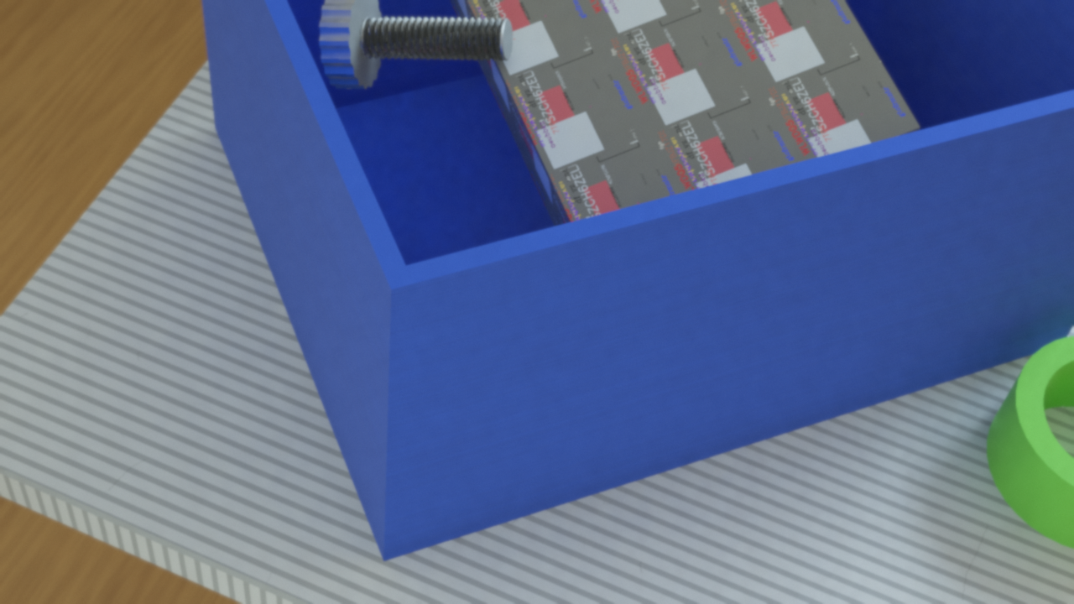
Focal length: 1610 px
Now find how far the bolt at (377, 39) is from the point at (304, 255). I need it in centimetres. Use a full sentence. The distance of the point at (304, 255) from the bolt at (377, 39) is about 10.8 centimeters.
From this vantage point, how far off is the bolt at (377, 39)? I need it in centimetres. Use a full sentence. The camera sees the bolt at (377, 39) at a depth of 74.7 centimeters.
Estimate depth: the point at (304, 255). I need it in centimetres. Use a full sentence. The camera sees the point at (304, 255) at a depth of 76.9 centimeters.
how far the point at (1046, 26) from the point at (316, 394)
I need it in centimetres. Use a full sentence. The point at (1046, 26) and the point at (316, 394) are 42.2 centimeters apart.
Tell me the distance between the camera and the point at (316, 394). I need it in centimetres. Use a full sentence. From where the picture was taken, the point at (316, 394) is about 83.9 centimeters away.
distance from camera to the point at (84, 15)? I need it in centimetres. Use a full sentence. Looking through the camera, the point at (84, 15) is about 196.1 centimeters away.
